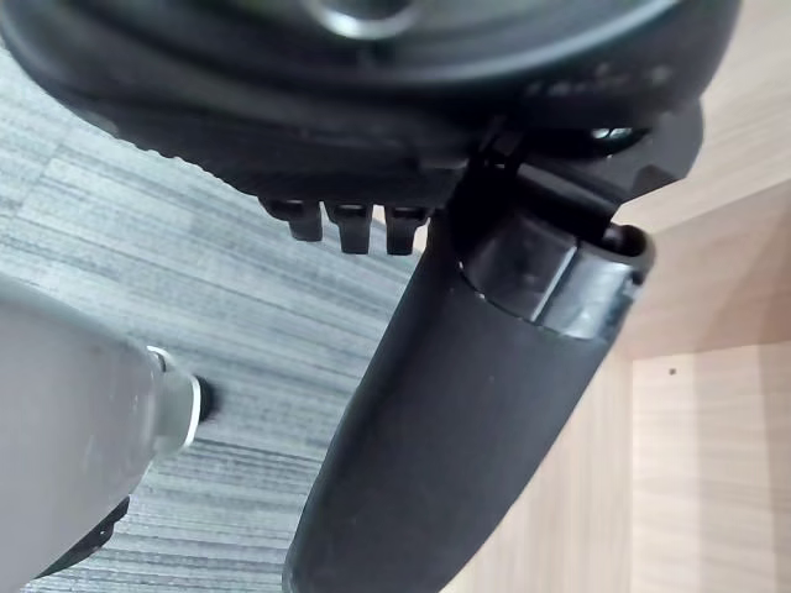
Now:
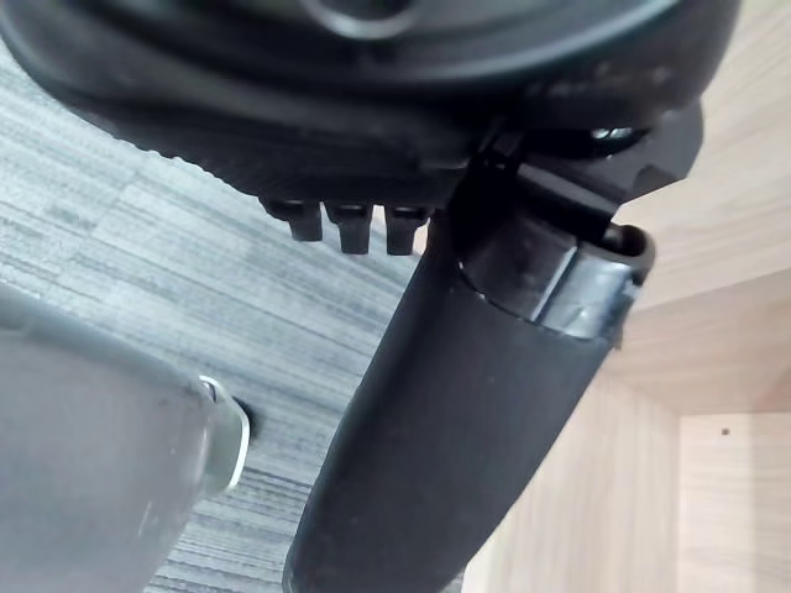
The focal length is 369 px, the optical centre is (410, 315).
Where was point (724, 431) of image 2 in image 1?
[671, 371]
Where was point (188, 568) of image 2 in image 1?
[161, 542]
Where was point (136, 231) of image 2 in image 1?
[66, 208]
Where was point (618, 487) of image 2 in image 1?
[575, 429]
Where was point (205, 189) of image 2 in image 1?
[139, 160]
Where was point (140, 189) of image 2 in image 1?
[66, 163]
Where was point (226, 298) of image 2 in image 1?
[172, 273]
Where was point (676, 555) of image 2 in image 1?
[631, 486]
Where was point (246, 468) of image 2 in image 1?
[210, 441]
